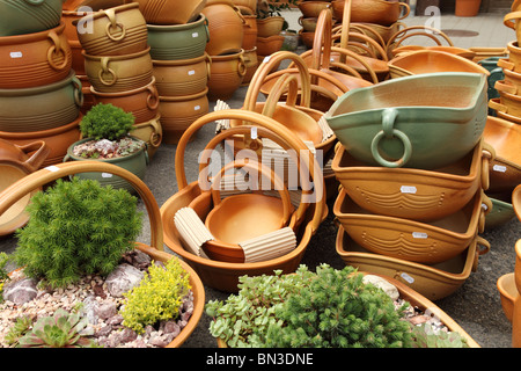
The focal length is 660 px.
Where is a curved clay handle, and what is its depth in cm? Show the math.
Location: (272, 128)
Opposite edges: (189, 128), (321, 174)
Apparent span = √((321 − 189)² + (174 − 128)²) = 140 px
True span ≈ 33.3 cm
Distance = focal length × true span / apparent span = 660 × 33.3 / 140 = 157.0 cm
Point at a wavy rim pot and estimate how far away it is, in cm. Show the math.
Location: (412, 119)
Opposite edges: (332, 130), (486, 109)
Apparent span = √((486 − 332)² + (130 − 109)²) = 155 px
True span ≈ 34.9 cm
Distance = focal length × true span / apparent span = 660 × 34.9 / 155 = 148.6 cm
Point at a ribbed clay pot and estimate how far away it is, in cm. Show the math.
Location: (119, 71)
Opposite edges: (86, 73), (152, 68)
Apparent span = √((152 − 86)² + (73 − 68)²) = 66 px
True span ≈ 23.1 cm
Distance = focal length × true span / apparent span = 660 × 23.1 / 66 = 231.0 cm
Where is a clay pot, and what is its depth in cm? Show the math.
Location: (415, 271)
Opposite edges: (338, 254), (475, 270)
Apparent span = √((475 − 338)² + (270 − 254)²) = 138 px
True span ≈ 33.4 cm
Distance = focal length × true span / apparent span = 660 × 33.4 / 138 = 159.7 cm
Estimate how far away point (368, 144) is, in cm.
149.1
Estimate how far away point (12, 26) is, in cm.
197.1
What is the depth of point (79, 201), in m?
1.352
